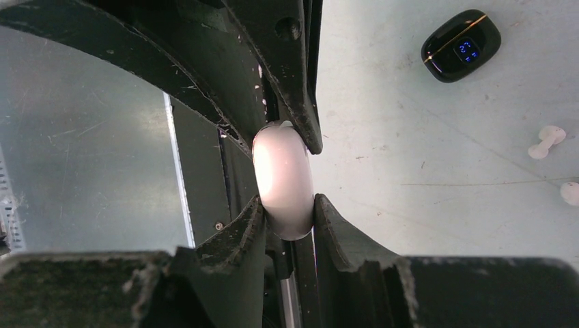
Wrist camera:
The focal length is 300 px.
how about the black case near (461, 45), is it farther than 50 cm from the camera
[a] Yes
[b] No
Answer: b
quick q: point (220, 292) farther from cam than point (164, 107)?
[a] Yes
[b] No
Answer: b
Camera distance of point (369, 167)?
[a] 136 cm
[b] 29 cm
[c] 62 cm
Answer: b
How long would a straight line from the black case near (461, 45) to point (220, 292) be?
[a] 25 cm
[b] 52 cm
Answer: a
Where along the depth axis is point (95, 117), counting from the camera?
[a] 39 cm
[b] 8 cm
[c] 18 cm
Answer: a
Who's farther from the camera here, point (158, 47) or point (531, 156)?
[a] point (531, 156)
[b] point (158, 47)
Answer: a
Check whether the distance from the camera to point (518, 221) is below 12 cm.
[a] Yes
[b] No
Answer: b
